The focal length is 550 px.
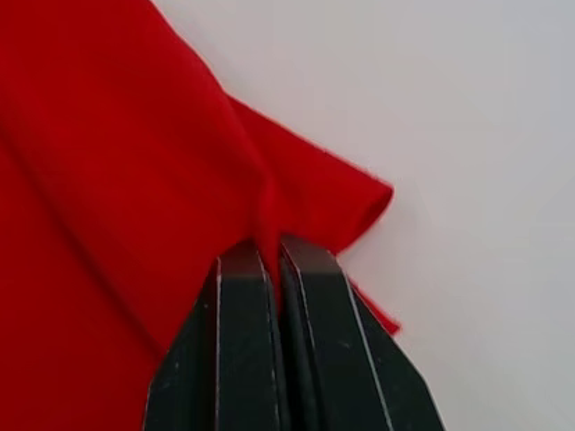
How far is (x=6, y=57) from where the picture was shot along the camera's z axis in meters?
0.158

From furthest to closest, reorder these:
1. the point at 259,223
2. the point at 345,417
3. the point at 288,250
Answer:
1. the point at 259,223
2. the point at 288,250
3. the point at 345,417

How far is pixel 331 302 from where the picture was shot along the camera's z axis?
0.070 m

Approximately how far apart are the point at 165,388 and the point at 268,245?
0.122 ft

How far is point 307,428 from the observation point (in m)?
0.059

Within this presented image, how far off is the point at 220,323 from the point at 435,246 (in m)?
0.065

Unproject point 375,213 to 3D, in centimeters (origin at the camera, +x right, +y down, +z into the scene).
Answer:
(1.9, -0.1, 12.2)

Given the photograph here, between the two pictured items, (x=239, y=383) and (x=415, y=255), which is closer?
(x=239, y=383)

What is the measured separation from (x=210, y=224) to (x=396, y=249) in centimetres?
4.0

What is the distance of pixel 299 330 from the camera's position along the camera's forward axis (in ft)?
0.222

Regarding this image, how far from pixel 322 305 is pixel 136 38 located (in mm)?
118

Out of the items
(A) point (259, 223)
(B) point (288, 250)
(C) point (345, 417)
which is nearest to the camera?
(C) point (345, 417)

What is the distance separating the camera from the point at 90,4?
17.1 centimetres

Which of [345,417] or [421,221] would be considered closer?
[345,417]

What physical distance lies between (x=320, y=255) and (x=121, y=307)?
1.83 inches

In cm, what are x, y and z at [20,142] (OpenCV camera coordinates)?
(-7.0, -1.9, 13.6)

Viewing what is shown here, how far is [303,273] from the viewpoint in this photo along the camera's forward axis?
7.4 cm

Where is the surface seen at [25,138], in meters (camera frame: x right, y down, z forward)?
(-0.069, -0.020, 0.137)

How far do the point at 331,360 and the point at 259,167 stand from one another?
0.066 m

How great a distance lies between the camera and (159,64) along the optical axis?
0.481 ft

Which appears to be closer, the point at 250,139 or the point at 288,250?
the point at 288,250

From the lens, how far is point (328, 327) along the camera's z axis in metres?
0.067

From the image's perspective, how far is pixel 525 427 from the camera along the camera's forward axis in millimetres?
97
